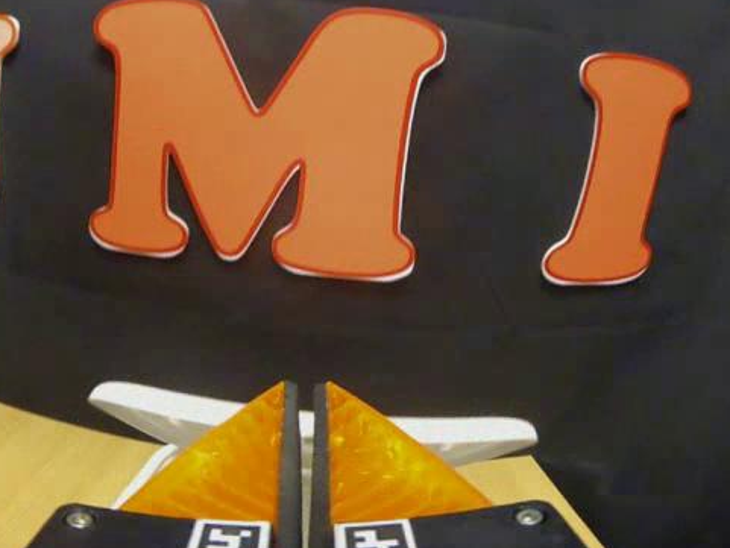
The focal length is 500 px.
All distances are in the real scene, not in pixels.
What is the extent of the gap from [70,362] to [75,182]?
0.286 m

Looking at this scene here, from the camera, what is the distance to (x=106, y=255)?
490 mm

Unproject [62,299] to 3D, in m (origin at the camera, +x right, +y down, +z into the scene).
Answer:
(-0.366, 0.053, 0.517)

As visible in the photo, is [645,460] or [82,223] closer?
[82,223]

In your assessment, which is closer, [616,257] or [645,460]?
[616,257]

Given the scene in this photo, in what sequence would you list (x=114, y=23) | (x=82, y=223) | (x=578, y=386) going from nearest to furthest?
(x=114, y=23) → (x=82, y=223) → (x=578, y=386)

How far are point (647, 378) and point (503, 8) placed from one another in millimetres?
568

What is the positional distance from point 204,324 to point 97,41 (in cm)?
37.5

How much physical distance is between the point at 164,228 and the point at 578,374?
0.532m

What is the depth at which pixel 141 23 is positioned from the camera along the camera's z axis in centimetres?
38.3

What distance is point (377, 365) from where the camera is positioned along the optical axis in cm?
54.8

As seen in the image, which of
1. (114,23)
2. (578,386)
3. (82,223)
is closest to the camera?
(114,23)

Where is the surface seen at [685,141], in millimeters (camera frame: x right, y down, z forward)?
(377, -145, 452)

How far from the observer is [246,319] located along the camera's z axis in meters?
0.524

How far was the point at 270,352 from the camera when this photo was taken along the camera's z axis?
542 mm

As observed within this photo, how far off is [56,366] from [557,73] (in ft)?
2.411

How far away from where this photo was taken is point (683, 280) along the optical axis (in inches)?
20.62

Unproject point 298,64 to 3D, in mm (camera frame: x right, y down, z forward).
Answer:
(-59, -219, 408)

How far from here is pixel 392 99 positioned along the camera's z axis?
422 millimetres

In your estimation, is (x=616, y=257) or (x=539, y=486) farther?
(x=539, y=486)

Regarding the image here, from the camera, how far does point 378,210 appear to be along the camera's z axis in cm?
46.5

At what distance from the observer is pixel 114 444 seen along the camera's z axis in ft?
2.004

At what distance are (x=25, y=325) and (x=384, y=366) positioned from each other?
0.471 meters
